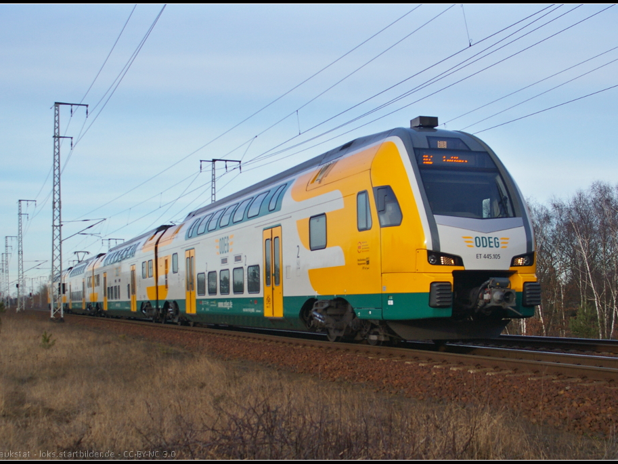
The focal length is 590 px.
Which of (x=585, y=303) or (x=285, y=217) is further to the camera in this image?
(x=585, y=303)

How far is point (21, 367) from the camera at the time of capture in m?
12.2

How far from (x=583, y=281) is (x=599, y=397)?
119 ft

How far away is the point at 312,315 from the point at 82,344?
7585 millimetres

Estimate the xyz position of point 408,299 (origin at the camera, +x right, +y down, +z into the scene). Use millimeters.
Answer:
(1591, 1072, 9426)

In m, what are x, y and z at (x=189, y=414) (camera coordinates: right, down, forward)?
(-1.32, 2.01, 6.49)

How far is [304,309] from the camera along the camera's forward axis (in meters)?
13.0

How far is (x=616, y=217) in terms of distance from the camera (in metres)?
37.6

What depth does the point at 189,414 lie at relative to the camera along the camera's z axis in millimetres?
6508

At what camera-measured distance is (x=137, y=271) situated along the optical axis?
27680 millimetres

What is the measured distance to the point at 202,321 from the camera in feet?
63.7

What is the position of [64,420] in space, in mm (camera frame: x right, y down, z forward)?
(-3092, 2381, 7444)

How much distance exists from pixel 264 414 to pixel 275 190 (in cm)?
988

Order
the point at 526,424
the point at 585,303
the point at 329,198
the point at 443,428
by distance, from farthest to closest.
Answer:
the point at 585,303 → the point at 329,198 → the point at 526,424 → the point at 443,428

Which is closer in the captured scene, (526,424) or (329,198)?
(526,424)

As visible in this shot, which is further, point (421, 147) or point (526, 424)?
point (421, 147)

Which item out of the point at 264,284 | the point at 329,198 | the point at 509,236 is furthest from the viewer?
the point at 264,284

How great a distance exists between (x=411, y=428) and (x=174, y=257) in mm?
17827

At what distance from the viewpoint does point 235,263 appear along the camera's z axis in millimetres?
16260

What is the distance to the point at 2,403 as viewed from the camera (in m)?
8.14

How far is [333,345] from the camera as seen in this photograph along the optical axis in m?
12.0

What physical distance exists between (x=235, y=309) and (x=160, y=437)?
440 inches

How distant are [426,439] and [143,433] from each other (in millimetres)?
2683
